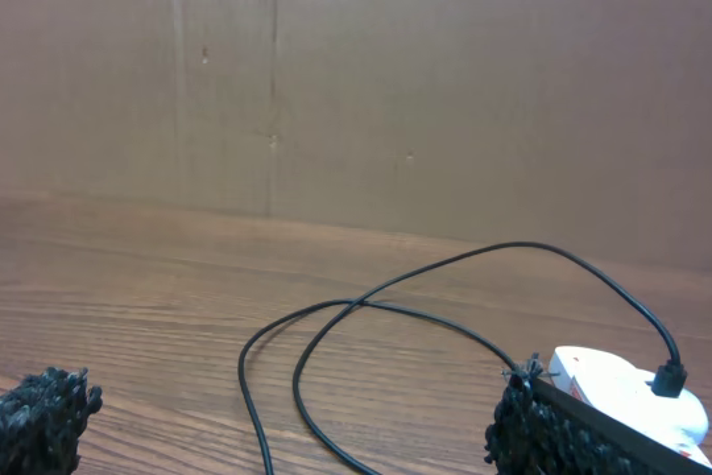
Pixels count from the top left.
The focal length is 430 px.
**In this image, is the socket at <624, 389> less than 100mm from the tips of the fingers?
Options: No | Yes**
No

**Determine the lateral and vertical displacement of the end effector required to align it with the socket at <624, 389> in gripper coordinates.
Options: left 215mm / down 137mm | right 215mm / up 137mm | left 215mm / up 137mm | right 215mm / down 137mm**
right 215mm / down 137mm

